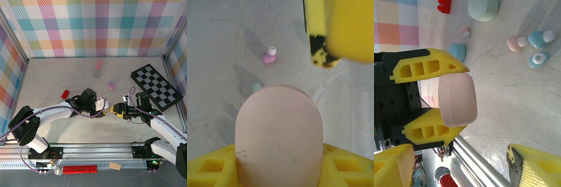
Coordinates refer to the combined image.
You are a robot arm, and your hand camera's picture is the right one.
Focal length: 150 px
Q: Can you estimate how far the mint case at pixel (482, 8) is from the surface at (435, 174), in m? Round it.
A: 0.45 m
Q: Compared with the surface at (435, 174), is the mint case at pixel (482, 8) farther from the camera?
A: no
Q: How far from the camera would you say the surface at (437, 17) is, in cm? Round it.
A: 45 cm
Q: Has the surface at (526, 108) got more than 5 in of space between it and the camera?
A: yes
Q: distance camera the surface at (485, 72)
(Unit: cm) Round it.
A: 28 cm
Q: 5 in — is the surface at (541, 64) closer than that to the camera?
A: no
